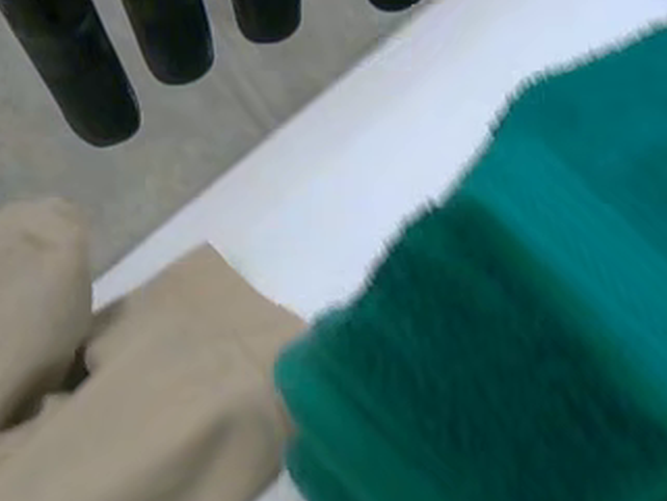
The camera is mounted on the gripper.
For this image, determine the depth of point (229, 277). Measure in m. 0.438 meters
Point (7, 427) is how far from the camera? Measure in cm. 34.2 centimeters
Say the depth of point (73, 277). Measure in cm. 39.3 centimeters
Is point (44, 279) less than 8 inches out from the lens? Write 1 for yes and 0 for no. 0
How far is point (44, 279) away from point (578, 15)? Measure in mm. 327 millimeters
